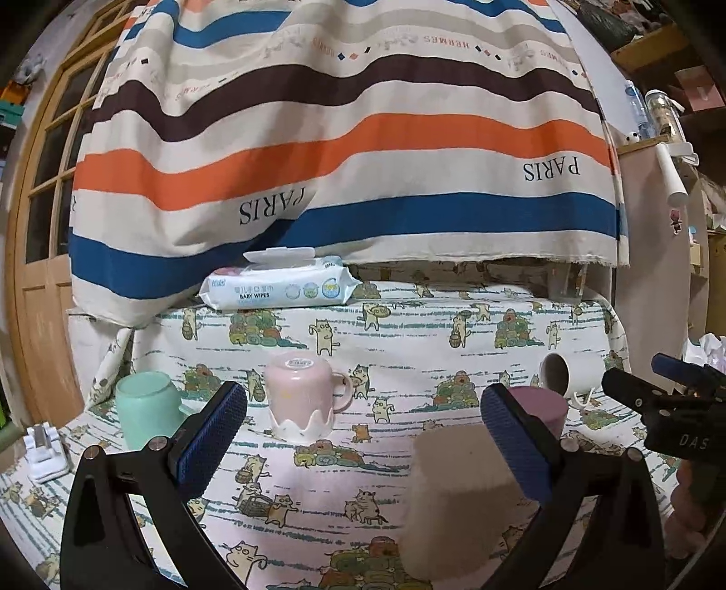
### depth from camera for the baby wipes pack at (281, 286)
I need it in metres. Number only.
0.346

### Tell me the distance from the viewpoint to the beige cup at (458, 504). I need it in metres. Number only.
0.105

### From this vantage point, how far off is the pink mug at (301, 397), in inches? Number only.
11.4

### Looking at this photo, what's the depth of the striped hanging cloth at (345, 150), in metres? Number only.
0.390

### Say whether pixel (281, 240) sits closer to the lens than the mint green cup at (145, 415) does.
No

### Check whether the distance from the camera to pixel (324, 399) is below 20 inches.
Yes

